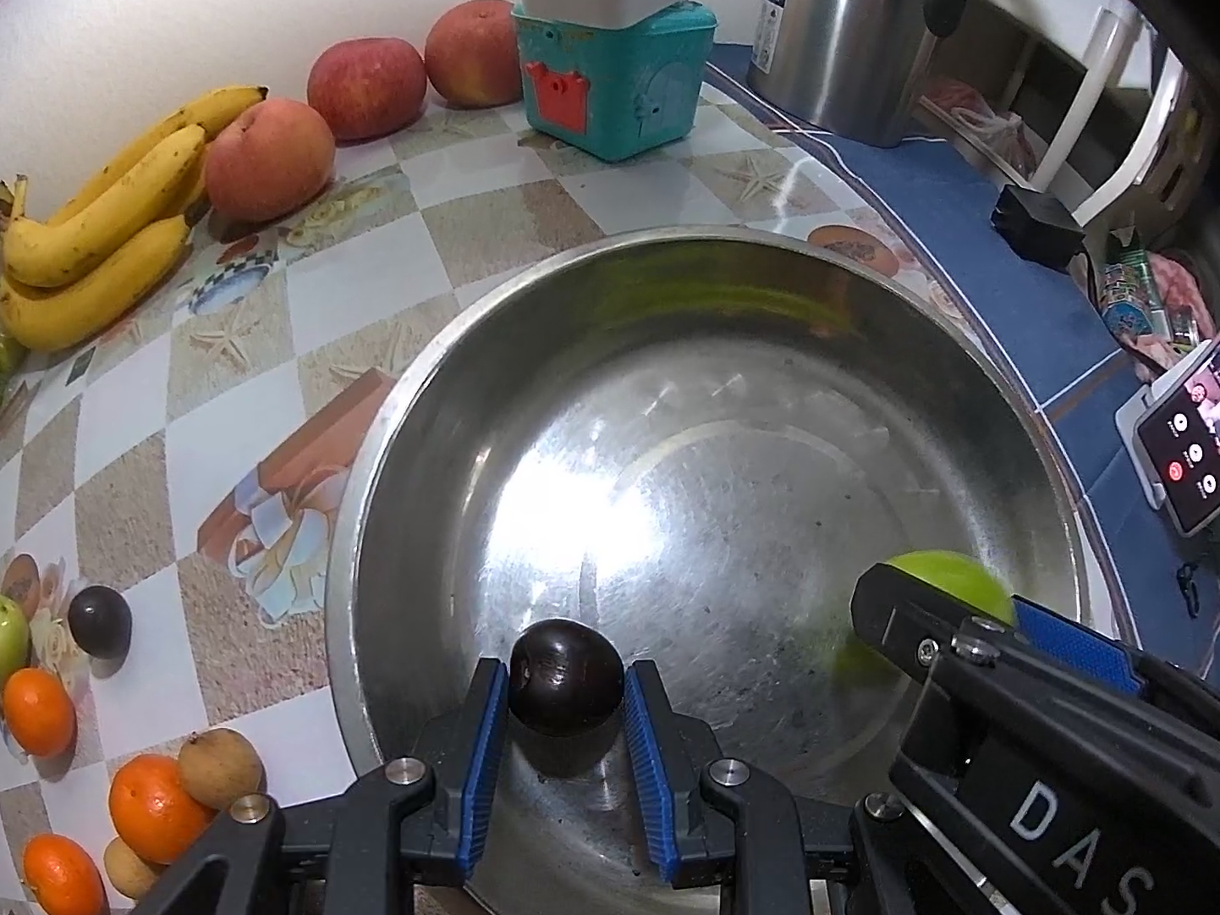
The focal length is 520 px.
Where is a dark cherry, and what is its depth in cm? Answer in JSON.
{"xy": [567, 679], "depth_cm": 11.5}
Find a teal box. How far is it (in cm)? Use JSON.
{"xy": [618, 94], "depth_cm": 17.1}
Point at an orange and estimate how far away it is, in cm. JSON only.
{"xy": [153, 813], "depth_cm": 10.3}
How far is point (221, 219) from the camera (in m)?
0.221
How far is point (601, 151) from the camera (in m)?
0.207
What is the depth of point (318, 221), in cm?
20.6
